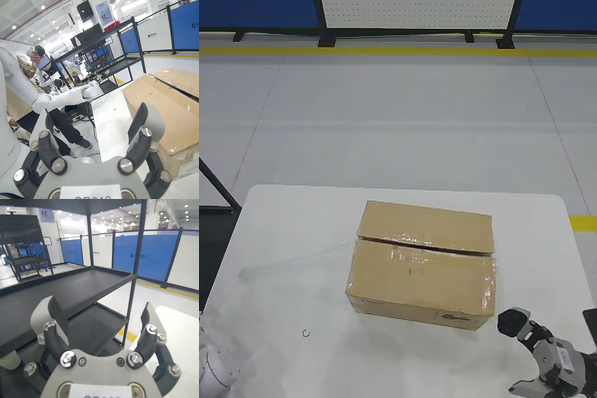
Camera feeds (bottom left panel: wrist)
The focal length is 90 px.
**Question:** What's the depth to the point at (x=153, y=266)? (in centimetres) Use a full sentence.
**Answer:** Measured from the camera, the point at (x=153, y=266) is 200.1cm away.

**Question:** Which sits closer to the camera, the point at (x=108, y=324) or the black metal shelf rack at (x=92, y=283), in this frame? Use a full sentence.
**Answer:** Between the point at (x=108, y=324) and the black metal shelf rack at (x=92, y=283), the one closer to the camera is the black metal shelf rack at (x=92, y=283).

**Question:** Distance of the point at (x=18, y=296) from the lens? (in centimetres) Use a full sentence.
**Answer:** Measured from the camera, the point at (x=18, y=296) is 32.6cm away.

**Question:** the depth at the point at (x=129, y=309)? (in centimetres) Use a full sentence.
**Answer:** The point at (x=129, y=309) sits 61.9cm from the camera.

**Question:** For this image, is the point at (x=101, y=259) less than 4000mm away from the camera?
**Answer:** Yes

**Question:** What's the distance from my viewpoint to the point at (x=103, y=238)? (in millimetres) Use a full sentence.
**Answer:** From the viewpoint of this photo, the point at (x=103, y=238) is 2476mm away.

